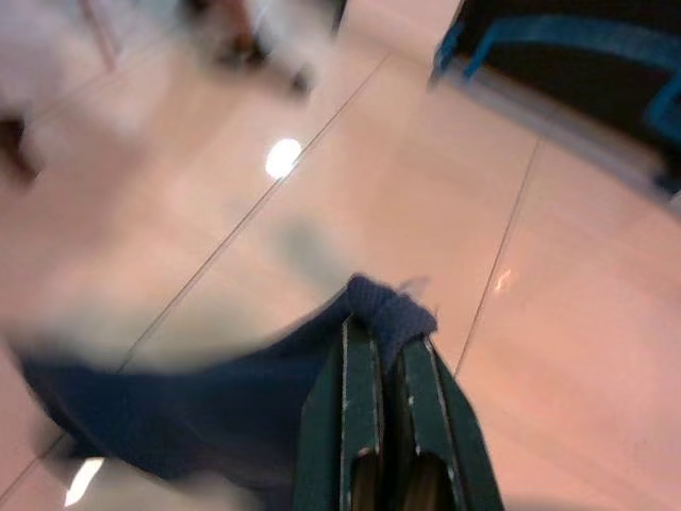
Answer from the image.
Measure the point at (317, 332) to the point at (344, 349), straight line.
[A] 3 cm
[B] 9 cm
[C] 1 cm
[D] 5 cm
[A] 3 cm
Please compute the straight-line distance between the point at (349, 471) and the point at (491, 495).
2 cm
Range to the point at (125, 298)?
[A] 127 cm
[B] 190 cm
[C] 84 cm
[C] 84 cm
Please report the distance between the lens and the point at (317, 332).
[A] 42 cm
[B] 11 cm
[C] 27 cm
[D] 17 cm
[B] 11 cm
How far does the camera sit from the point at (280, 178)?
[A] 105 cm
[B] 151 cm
[A] 105 cm
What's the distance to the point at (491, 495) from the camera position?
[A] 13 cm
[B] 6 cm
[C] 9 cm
[B] 6 cm
